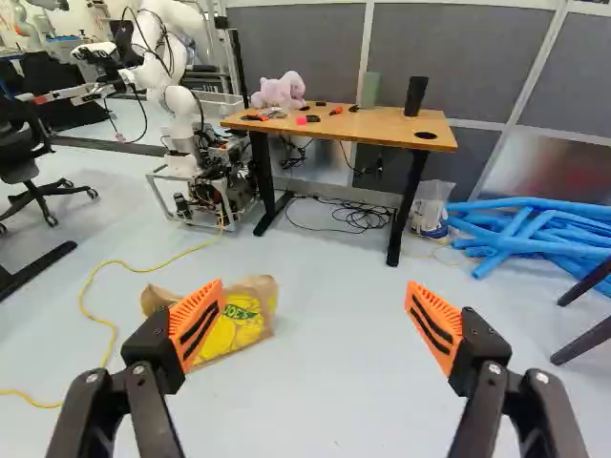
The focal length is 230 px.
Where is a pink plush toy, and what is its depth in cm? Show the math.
Position in the image: (278, 92)
Opposite edges: (260, 90), (305, 90)
Size in the image = 305 − 260 = 45 px
Physical size ≈ 23.9 cm
Depth = focal length × physical size ÷ size in the image = 230 × 23.9 ÷ 45 = 122.2 cm
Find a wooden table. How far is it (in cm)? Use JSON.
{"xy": [382, 130], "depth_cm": 99.0}
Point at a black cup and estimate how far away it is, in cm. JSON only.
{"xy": [416, 95], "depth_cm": 109.7}
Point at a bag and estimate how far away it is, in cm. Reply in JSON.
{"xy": [243, 319], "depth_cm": 89.5}
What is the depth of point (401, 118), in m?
1.12
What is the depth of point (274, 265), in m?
1.31
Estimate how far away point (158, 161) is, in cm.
239.3
